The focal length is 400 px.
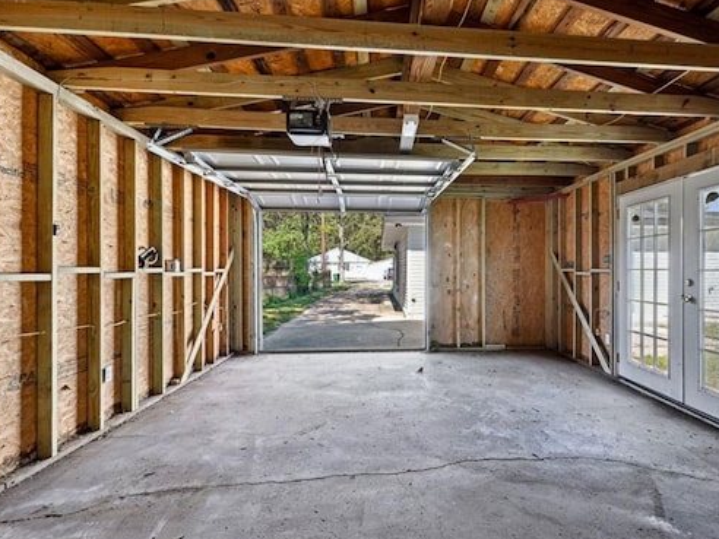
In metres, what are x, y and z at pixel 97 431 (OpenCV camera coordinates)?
(-1.99, 1.25, 3.38)

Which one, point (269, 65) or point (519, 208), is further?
point (519, 208)

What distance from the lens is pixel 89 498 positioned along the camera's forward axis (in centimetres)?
244

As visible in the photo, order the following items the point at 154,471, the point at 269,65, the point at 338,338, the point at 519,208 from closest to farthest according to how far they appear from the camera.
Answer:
the point at 154,471 < the point at 269,65 < the point at 519,208 < the point at 338,338

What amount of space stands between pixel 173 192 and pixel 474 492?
4134 mm

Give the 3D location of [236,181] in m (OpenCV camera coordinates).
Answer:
(-1.45, -1.06, 5.04)

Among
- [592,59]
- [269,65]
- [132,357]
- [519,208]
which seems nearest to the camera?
[592,59]

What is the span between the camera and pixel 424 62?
8.81 feet

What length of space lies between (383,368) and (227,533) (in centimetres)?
329

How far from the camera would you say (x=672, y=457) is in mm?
2511

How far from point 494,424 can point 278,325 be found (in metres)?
6.91

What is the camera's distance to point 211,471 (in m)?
2.68

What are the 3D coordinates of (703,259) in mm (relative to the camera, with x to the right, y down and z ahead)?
(2971, -88, 3150)

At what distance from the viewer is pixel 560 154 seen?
4315 mm

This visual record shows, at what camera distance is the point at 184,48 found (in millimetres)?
2973

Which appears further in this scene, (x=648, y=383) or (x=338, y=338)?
(x=338, y=338)

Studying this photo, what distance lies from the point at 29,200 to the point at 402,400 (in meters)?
3.25

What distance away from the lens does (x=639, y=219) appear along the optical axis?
405 cm

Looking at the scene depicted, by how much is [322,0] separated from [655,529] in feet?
11.2

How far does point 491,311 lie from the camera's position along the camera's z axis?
6.31m

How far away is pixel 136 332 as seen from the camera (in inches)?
155

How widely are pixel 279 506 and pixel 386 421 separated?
52.2 inches

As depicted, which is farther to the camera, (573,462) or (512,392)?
(512,392)
